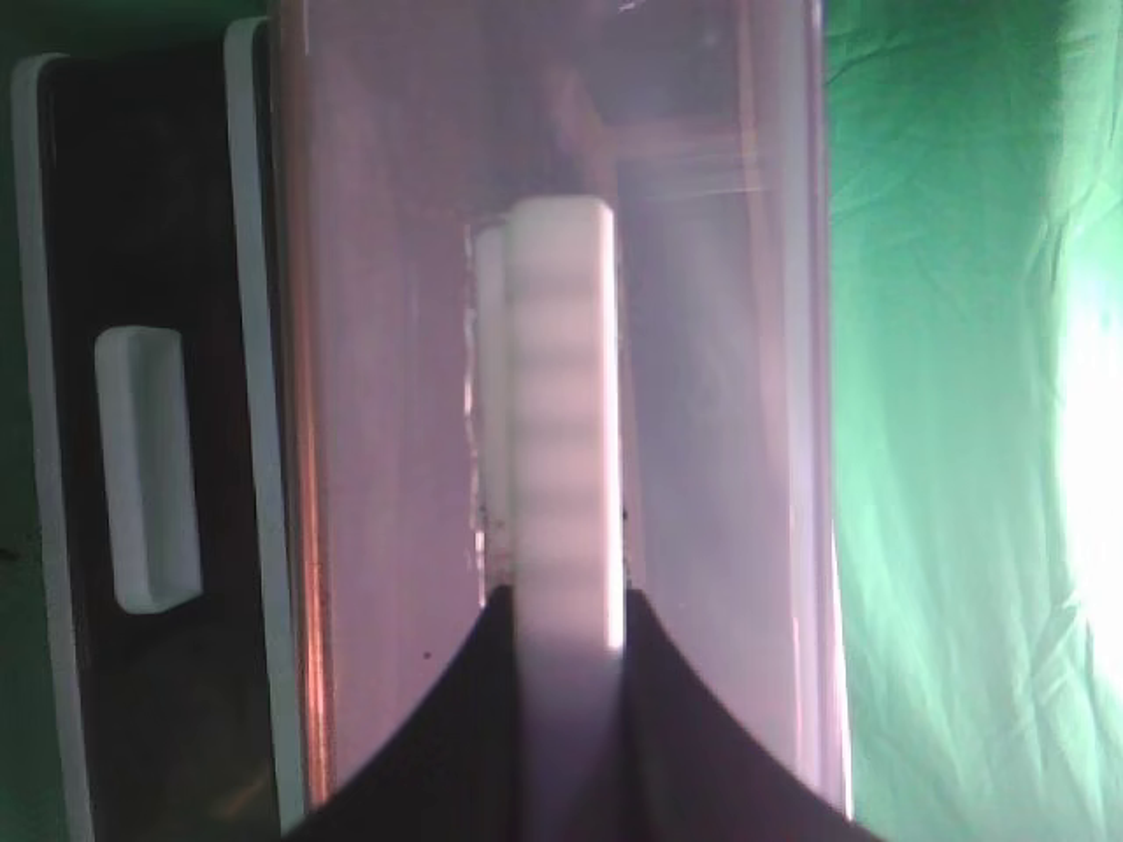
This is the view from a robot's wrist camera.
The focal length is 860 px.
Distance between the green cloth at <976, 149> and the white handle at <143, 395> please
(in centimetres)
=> 43.7 cm
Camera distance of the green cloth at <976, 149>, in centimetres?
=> 48.1 cm
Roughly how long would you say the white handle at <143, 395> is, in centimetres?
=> 9.7 cm
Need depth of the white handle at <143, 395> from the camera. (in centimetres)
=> 30.0 cm
